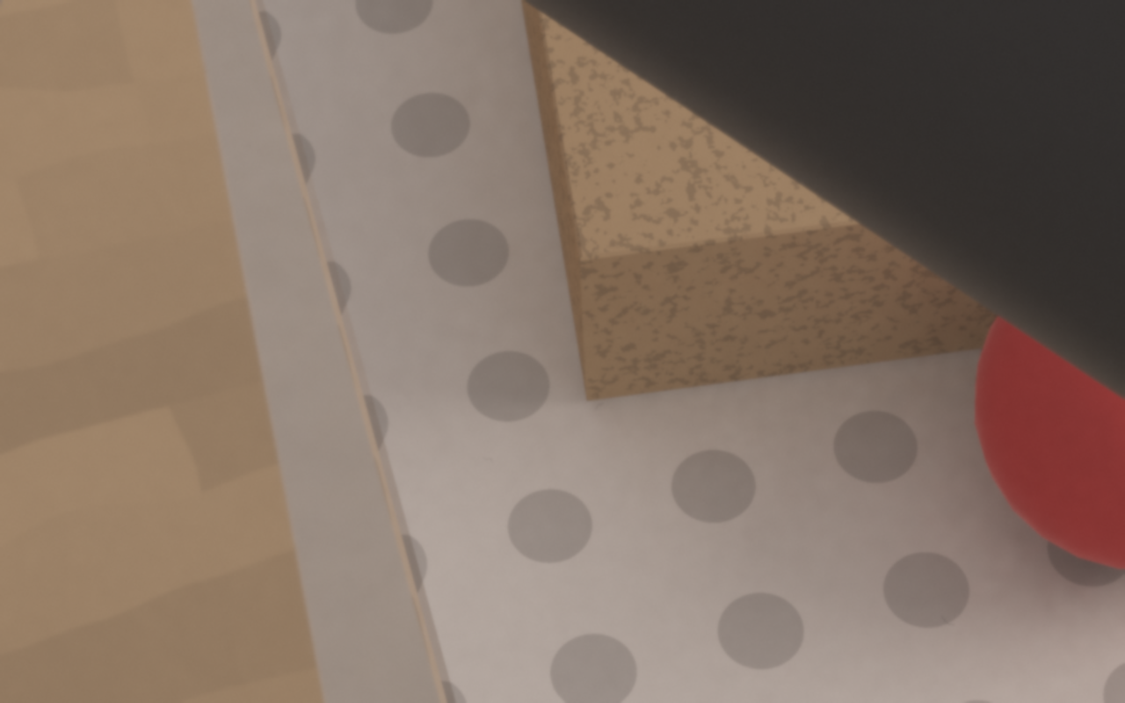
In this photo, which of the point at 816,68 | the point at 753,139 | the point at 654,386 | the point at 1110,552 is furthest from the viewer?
the point at 654,386

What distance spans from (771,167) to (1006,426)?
86 mm

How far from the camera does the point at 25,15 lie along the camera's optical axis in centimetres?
210.7

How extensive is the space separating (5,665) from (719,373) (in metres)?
0.998

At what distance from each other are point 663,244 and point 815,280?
44 millimetres

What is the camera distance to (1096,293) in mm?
334

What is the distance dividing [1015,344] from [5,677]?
1.079 m

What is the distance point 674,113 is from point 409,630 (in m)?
0.696

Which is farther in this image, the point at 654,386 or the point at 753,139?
the point at 654,386

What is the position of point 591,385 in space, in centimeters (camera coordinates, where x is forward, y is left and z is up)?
(95.5, -0.7, -0.9)

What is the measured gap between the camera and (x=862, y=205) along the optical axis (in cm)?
36.6

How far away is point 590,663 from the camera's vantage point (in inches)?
36.33

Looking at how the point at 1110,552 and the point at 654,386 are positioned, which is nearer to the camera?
the point at 1110,552

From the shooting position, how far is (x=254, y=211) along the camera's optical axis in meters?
1.310

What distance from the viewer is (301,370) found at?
4.603ft

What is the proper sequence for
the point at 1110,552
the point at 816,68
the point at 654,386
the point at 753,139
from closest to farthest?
the point at 816,68
the point at 753,139
the point at 1110,552
the point at 654,386

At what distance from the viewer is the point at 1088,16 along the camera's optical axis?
327mm

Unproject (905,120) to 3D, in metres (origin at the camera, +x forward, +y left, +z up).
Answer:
(0.347, -0.031, 0.021)

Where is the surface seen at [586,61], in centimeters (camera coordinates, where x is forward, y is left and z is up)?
(93.6, -0.6, 7.2)

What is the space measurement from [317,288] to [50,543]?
1.988 feet

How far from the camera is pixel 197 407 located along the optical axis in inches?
77.51

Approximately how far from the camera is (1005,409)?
893mm
